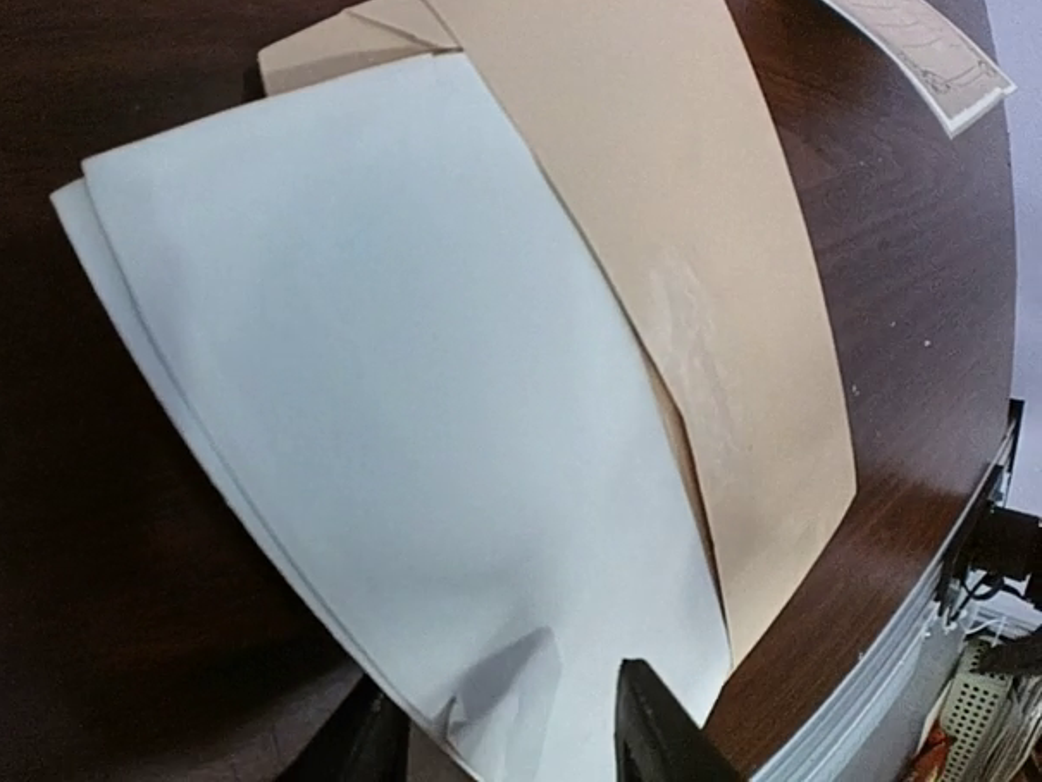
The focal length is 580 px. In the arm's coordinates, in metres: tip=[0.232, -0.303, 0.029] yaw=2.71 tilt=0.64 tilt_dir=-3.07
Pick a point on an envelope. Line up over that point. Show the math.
Envelope: pixel (612, 57)
Spot straight below the gripper: (497, 673)
Error right in the picture ≈ 0.039 m
Error up in the picture ≈ 0.121 m
Picture right, in the arm's axes = (cos(yaw), sin(yaw)) = (cos(2.71), sin(2.71)) = (-0.908, 0.418)
Picture up, in the arm's axes = (-sin(yaw), cos(yaw)) = (-0.418, -0.908)
Move = error right × picture right + error up × picture up = 0.039 × (-0.908, 0.418) + 0.121 × (-0.418, -0.908) = (-0.086, -0.094) m
New position = tip + move = (0.232, -0.303) + (-0.086, -0.094) = (0.146, -0.397) m
Distance to move = √((-0.086)² + (-0.094)²) = 0.127 m
Lined up before the move (within 0.02 m)? 0.127 ≥ 0.02, so no
